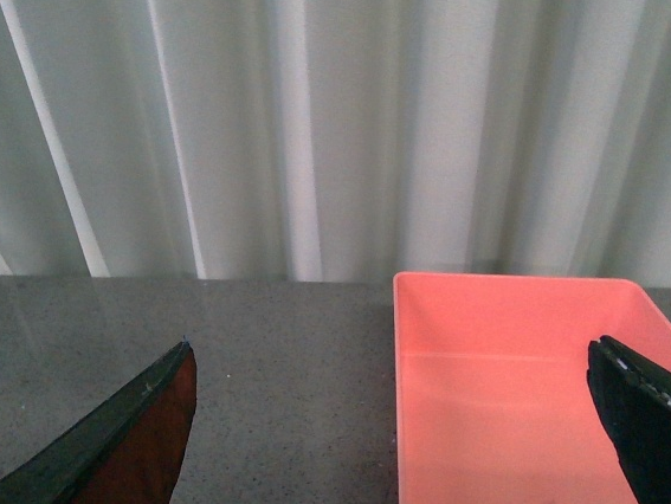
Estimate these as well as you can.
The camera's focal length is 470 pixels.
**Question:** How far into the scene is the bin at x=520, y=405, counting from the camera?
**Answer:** 456 mm

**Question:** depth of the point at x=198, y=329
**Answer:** 574 mm

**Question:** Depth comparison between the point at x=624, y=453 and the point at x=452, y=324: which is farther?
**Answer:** the point at x=452, y=324

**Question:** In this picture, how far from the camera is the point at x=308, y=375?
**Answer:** 501 mm

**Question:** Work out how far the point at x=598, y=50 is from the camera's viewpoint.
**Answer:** 479 mm

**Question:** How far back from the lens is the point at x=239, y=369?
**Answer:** 514 mm

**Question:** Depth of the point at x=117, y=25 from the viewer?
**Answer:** 542 mm

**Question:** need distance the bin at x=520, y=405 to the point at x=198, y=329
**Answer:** 370 mm

